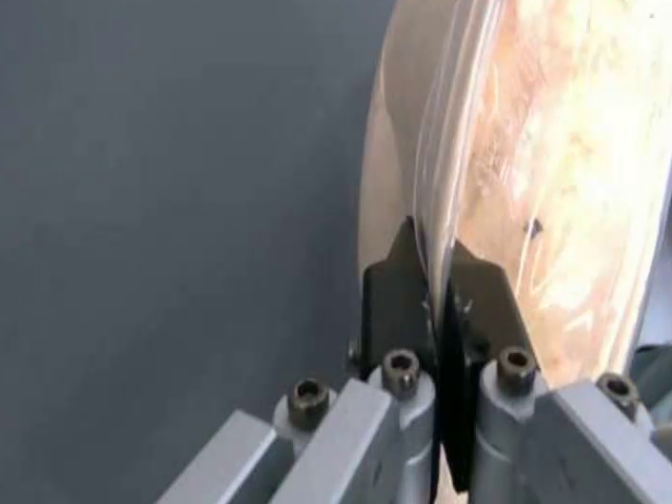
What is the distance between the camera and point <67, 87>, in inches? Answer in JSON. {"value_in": 5.5}
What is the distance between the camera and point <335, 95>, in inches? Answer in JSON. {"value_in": 9.0}
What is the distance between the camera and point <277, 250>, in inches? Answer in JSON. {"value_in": 7.2}
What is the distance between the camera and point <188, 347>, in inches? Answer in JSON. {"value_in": 5.9}
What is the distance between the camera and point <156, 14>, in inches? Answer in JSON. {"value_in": 6.5}
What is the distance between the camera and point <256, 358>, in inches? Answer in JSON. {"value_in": 6.6}
